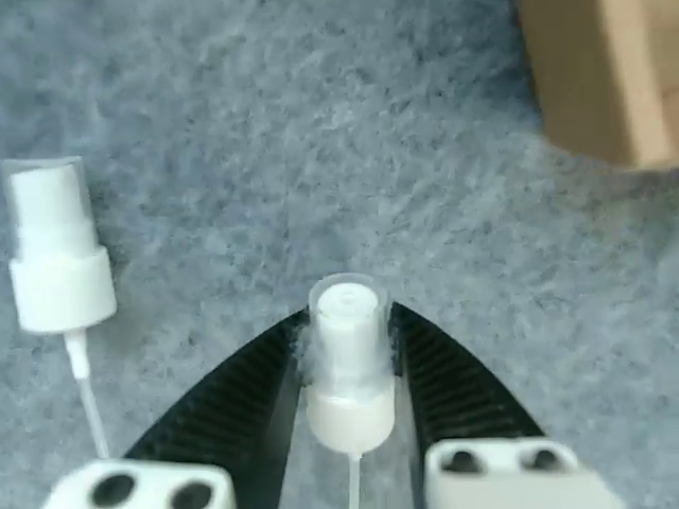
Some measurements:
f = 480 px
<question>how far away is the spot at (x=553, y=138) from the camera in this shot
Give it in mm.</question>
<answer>Estimated at 113 mm.</answer>
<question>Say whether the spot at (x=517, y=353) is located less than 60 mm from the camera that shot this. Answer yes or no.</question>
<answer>No</answer>
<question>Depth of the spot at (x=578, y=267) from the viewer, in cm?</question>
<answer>Somewhere near 13.1 cm.</answer>
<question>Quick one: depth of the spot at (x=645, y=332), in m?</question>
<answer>That's 0.137 m.</answer>
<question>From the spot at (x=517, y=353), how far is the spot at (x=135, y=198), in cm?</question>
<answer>Roughly 11.5 cm.</answer>
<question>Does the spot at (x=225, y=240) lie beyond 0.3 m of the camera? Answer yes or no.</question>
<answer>No</answer>
